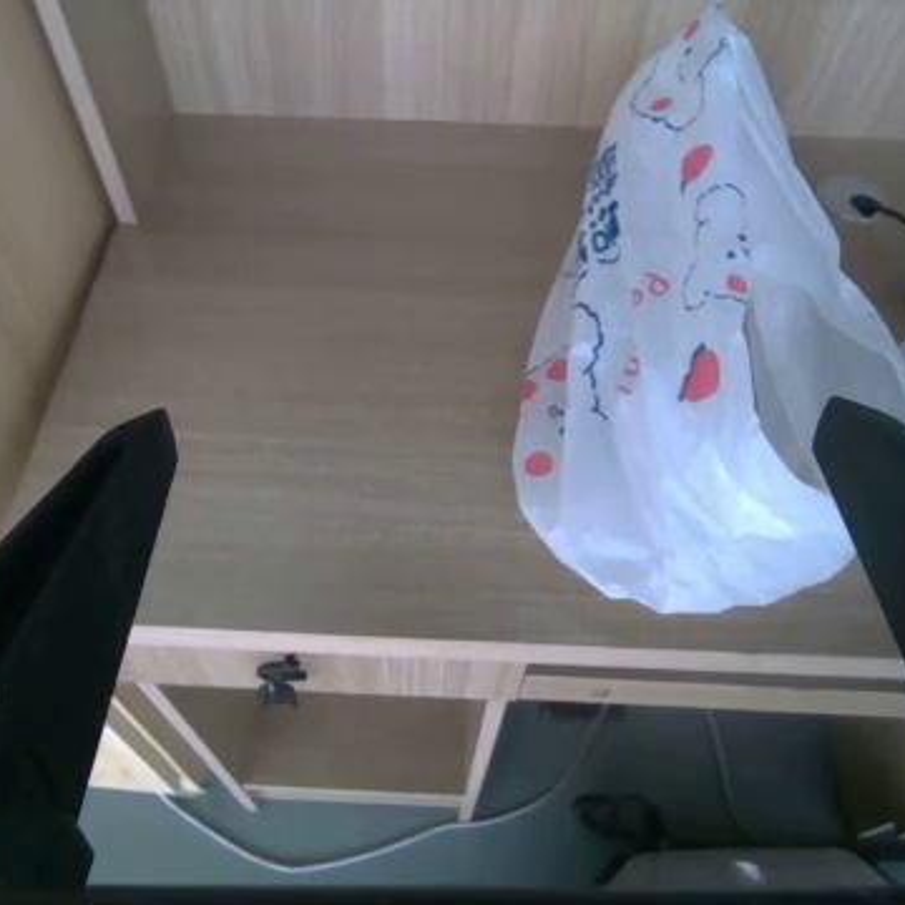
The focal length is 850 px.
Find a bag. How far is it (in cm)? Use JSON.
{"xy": [707, 325], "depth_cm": 38.8}
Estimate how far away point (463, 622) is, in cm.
44.2
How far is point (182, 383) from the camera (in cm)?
53.5
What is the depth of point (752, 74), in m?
0.511
